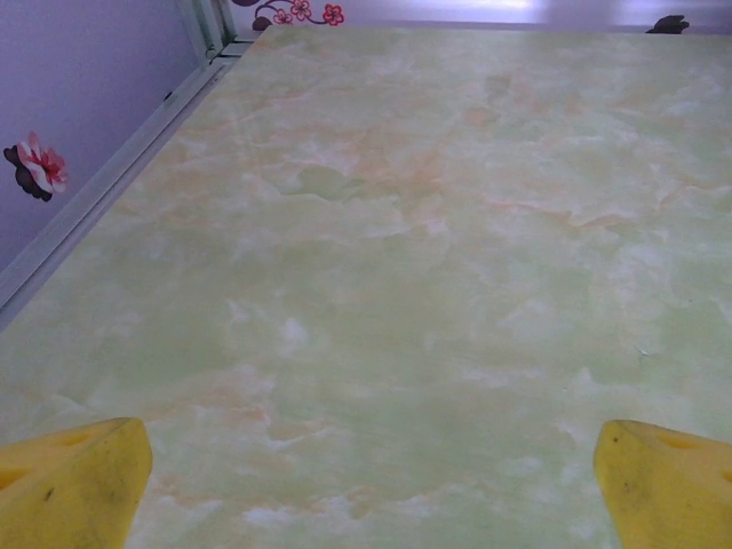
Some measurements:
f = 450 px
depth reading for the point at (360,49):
36 centimeters
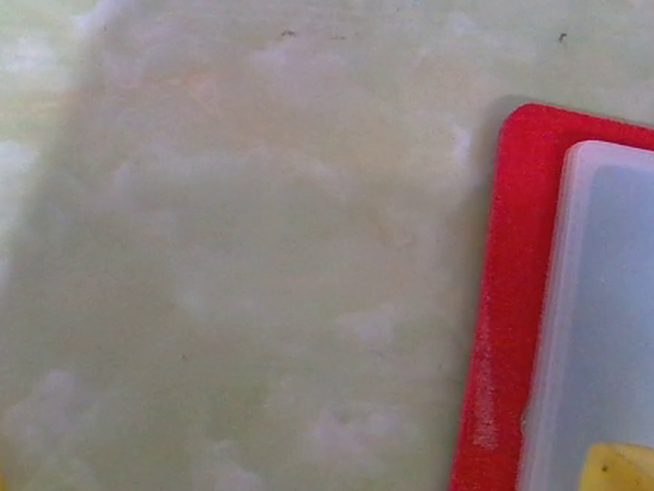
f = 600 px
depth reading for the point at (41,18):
10 centimeters
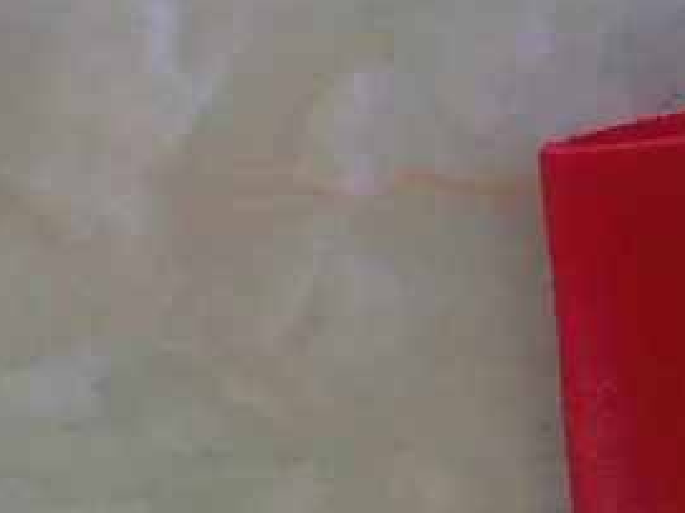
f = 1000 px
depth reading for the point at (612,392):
9 centimeters
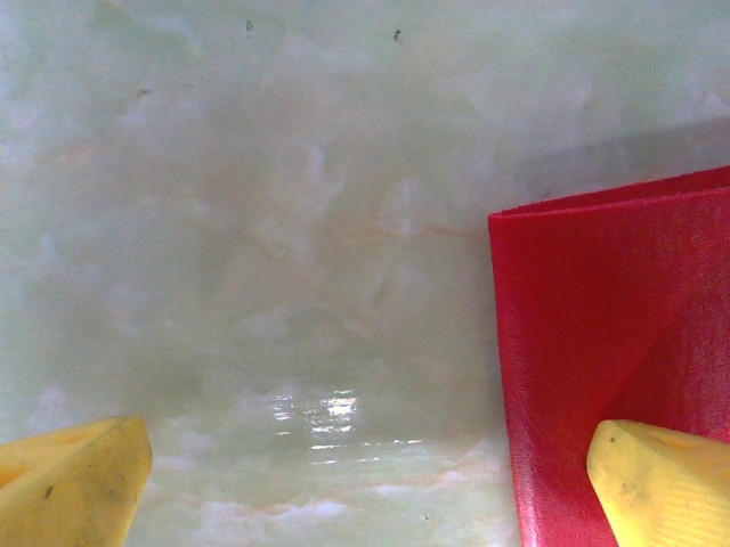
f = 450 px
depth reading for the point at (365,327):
10 centimeters
